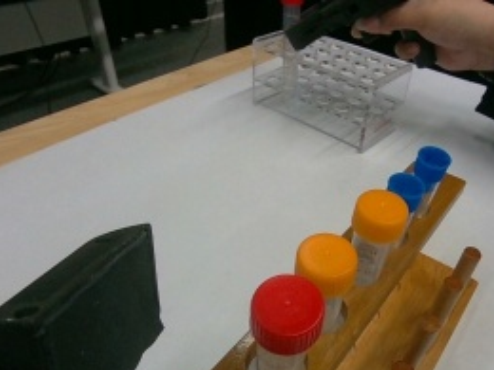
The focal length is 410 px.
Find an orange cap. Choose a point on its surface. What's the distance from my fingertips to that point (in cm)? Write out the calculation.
Where the fingertips would meet: at (343, 255), depth ≈ 11.4 cm
Orange cap: at (325, 266), depth ≈ 13.6 cm
Forward = object depth - fingertip depth = 13.6 - 11.4 = 2.2 cm
Right of the fingertips ≈ -0.4 cm
Down from the fingertips ≈ 0.5 cm
Distance = sqrt(forward^2 + right^2 + down^2) = sqrt(2.2^2 + (-0.4)^2 + 0.5^2) = 2.3 cm
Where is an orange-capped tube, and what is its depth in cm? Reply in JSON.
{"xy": [382, 209], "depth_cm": 16.1}
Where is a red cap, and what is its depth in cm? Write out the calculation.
Location: (285, 317)
Edges: (287, 276), (287, 353)
Span in pixels = 353 - 276 = 77 px
True span ≈ 2.2 cm
Depth = focal length * true span / span in pixels = 410 * 2.2 / 77 = 11.7 cm
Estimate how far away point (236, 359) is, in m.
0.152
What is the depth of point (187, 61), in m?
2.158
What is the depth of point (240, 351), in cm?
15.4
